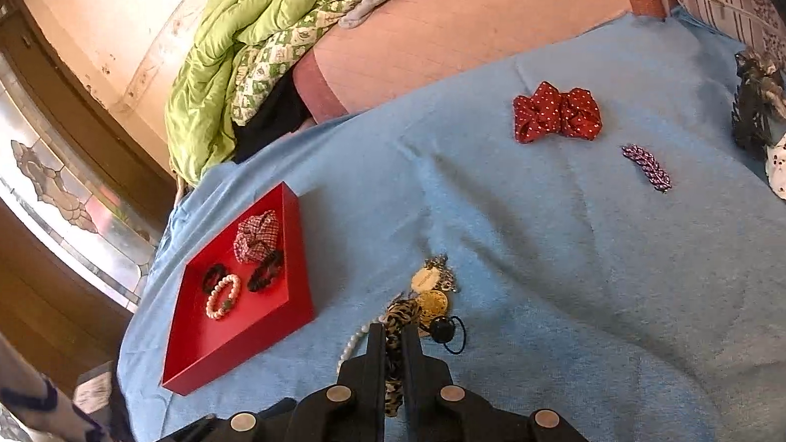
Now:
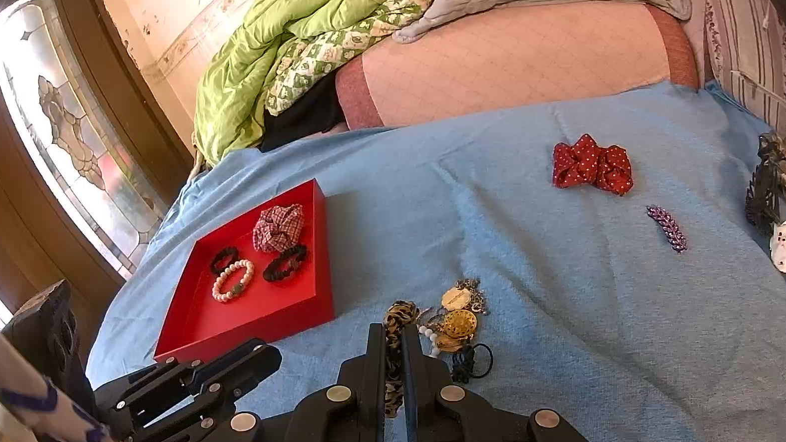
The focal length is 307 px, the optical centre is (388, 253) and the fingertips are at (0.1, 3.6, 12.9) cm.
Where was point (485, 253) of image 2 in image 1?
[451, 226]
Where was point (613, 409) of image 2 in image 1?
[602, 381]
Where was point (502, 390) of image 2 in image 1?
[479, 371]
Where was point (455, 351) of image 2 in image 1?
[427, 335]
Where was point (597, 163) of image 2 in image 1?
[559, 109]
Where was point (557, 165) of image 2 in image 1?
[517, 119]
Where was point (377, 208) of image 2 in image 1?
[345, 198]
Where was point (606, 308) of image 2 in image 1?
[586, 266]
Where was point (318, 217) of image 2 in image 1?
[290, 218]
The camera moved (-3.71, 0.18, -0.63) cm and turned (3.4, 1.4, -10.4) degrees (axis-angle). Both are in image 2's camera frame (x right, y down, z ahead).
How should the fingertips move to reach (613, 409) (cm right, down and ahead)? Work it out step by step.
Match in image 1: (602, 381)
Lens distortion: too large to triangulate
Estimated depth ≈ 12.7 cm
Right of the camera ≈ 13.3 cm
Down from the camera ≈ 9.2 cm
From the fingertips = (right, down, depth) - fingertips = (13.3, 9.2, 12.7) - (0.1, 3.6, 12.9) = (13.2, 5.6, -0.2) cm
Would closing now pinch that exact spot? no
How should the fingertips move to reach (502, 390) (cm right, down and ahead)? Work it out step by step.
Match in image 1: (479, 371)
Lens distortion: too large to triangulate
Estimated depth ≈ 17.1 cm
Right of the camera ≈ 7.2 cm
Down from the camera ≈ 8.7 cm
From the fingertips = (right, down, depth) - fingertips = (7.2, 8.7, 17.1) - (0.1, 3.6, 12.9) = (7.1, 5.1, 4.2) cm
Would closing now pinch that exact spot? no
